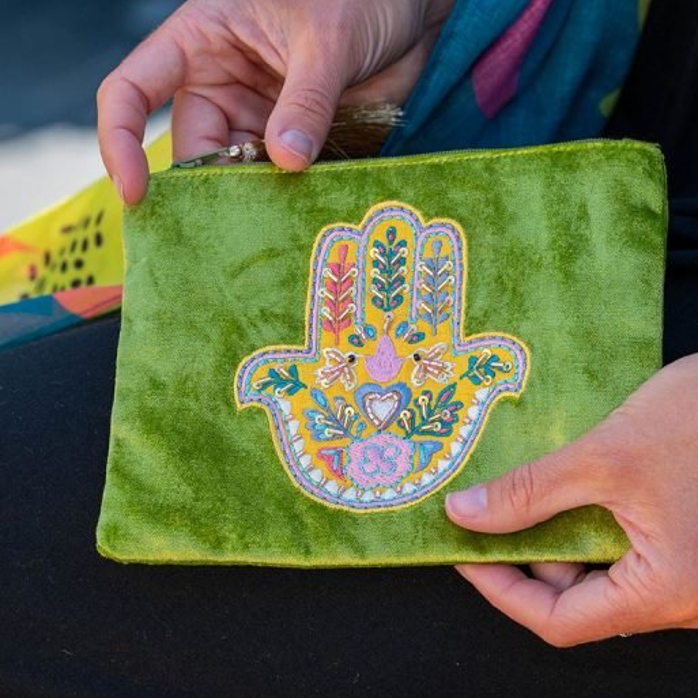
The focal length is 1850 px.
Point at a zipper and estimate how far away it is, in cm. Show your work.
Pixel: (263, 158)
Edges: (169, 170), (638, 142)
Apparent size = √((638 - 169)² + (170 - 142)²) = 470 px
Real size ≈ 19.3 cm
Depth = focal length · real size / apparent size = 1850 · 19.3 / 470 = 76.0 cm
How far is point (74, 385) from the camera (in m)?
0.747
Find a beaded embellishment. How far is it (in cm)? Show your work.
Pixel: (383, 366)
Edges: (344, 508), (421, 217)
Apparent size = √((421 - 344)² + (508 - 217)²) = 301 px
Real size ≈ 11.4 cm
Depth = focal length · real size / apparent size = 1850 · 11.4 / 301 = 70.1 cm
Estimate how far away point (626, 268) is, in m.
0.687
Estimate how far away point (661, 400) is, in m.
0.645
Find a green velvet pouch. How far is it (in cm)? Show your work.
Pixel: (376, 353)
Edges: (110, 446), (661, 246)
Apparent size = √((661 - 110)² + (446 - 246)²) = 586 px
Real size ≈ 22.1 cm
Depth = focal length · real size / apparent size = 1850 · 22.1 / 586 = 69.8 cm
